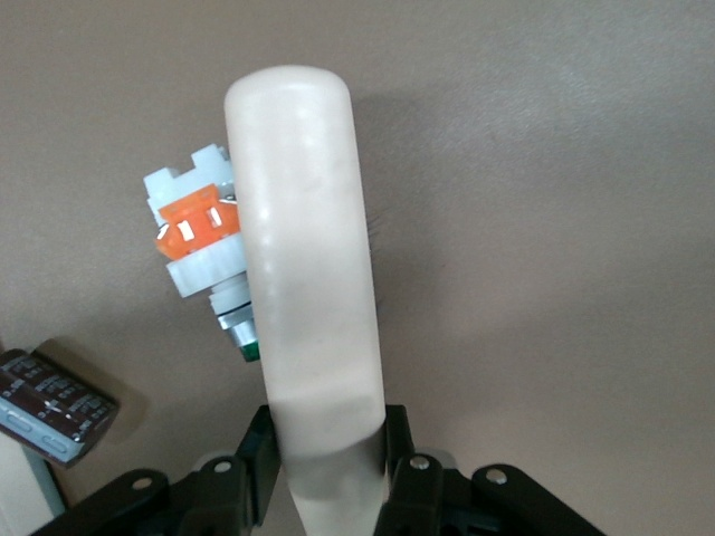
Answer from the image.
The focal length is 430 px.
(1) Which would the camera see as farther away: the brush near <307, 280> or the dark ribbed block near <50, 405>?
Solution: the dark ribbed block
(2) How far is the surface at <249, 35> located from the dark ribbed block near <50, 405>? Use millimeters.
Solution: around 173 millimeters
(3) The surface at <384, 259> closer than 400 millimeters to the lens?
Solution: yes
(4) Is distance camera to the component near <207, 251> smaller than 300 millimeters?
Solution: yes
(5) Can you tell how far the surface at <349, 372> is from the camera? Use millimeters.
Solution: around 137 millimeters
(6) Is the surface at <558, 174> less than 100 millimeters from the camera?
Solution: no
